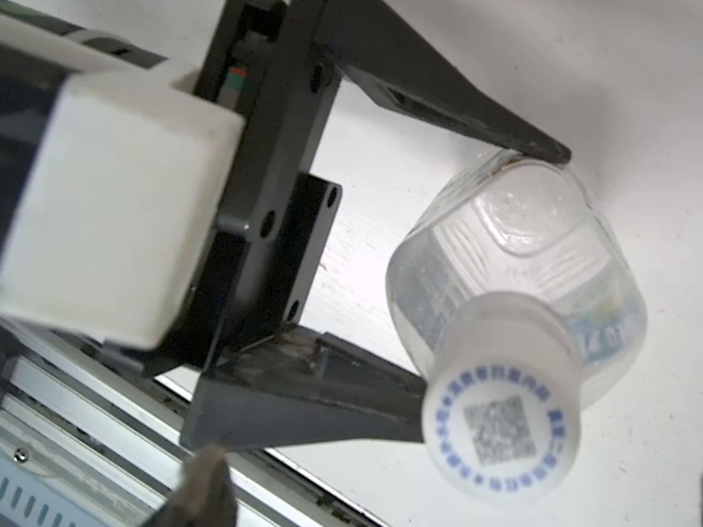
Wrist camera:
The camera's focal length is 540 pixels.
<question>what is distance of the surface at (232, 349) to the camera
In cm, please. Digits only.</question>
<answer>17.6</answer>
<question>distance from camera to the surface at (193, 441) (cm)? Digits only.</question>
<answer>15.7</answer>
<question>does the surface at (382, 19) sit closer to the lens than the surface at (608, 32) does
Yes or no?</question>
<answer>yes</answer>
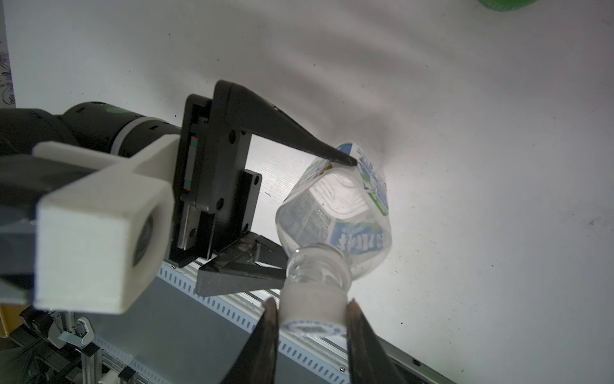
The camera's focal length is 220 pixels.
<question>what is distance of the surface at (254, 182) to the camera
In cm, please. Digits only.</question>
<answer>17.7</answer>
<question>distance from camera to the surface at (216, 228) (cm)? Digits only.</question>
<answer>15.0</answer>
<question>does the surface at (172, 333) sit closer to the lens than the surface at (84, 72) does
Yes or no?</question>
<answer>no</answer>
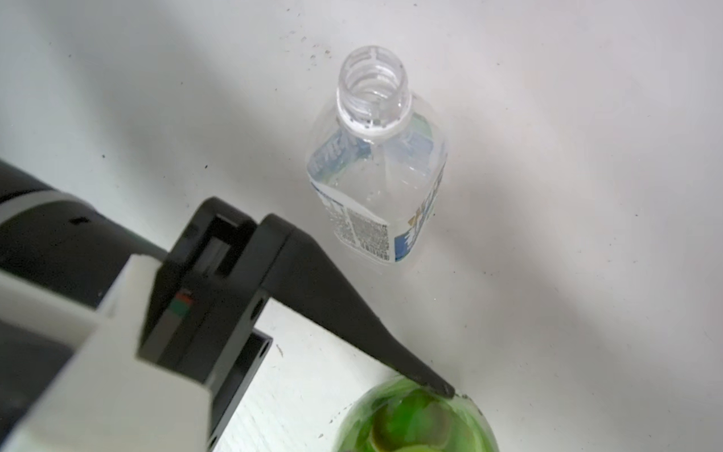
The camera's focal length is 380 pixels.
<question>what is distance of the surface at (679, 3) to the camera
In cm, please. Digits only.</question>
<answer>39.2</answer>
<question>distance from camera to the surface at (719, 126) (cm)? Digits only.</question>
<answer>34.3</answer>
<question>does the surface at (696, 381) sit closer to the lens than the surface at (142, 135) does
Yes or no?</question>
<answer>yes</answer>
